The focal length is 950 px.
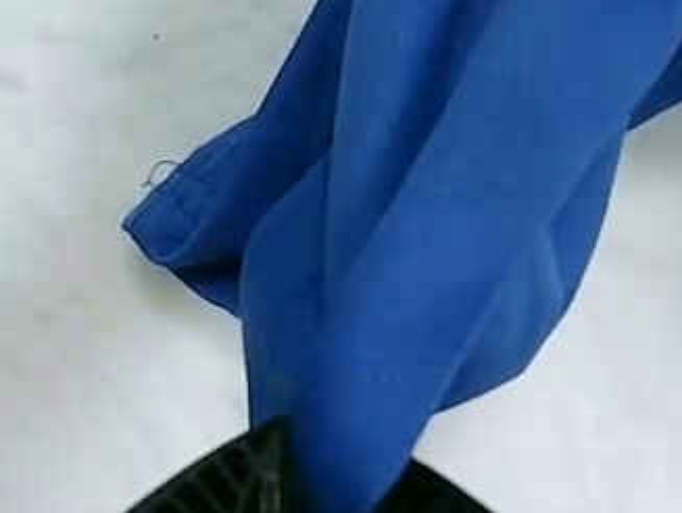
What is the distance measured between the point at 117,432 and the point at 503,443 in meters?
0.085

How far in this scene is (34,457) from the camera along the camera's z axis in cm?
21.5

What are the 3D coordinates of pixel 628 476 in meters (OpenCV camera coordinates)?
(0.061, 0.047, 0.200)

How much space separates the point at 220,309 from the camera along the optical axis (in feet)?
0.657

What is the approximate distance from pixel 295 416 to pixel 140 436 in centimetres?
9.6

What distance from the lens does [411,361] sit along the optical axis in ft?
0.380

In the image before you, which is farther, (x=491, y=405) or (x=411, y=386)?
(x=491, y=405)

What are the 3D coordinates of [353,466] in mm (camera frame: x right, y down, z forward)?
(2, 26, 118)

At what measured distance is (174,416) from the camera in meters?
0.208

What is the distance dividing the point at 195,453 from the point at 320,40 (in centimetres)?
9.5

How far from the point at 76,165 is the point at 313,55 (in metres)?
0.056

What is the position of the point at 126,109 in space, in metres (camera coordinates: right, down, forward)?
(-0.043, -0.029, 0.191)

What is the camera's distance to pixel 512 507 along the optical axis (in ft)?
0.673

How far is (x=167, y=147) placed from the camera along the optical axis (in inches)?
7.56

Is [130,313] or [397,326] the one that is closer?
[397,326]

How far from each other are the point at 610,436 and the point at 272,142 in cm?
9.3

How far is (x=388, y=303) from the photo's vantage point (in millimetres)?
115

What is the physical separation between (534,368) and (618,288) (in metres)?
0.023

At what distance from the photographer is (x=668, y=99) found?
179 mm

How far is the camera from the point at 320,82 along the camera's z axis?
176mm

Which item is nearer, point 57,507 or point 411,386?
point 411,386
